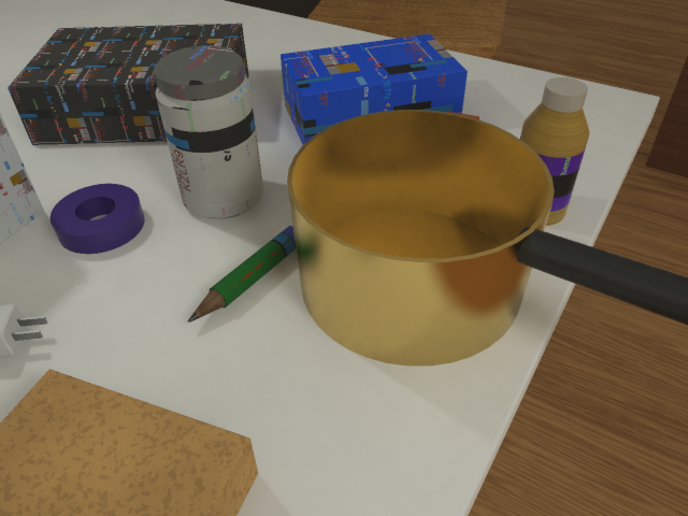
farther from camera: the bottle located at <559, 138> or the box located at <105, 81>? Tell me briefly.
the box
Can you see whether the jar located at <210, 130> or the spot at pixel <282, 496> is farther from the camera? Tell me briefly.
It's the jar located at <210, 130>.
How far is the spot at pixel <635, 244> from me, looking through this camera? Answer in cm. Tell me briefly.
Looks like 144.7 cm.
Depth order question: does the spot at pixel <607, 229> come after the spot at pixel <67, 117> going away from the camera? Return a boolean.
true
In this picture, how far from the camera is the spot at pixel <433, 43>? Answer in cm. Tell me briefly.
Looks like 62.2 cm.
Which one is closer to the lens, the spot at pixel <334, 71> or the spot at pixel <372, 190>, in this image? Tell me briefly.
The spot at pixel <372, 190>.
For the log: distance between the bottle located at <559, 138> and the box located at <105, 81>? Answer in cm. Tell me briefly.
Roughly 41.3 cm.
